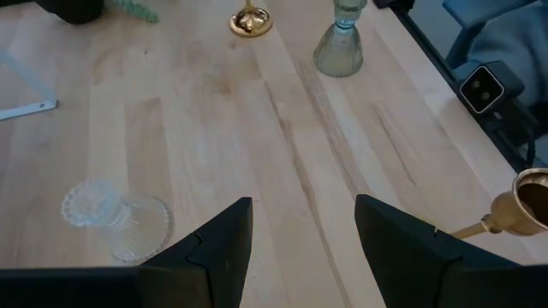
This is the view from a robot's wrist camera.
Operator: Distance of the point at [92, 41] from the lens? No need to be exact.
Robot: About 43 cm
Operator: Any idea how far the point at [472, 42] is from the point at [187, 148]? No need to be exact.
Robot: About 73 cm
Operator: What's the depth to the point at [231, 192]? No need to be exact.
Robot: About 30 cm
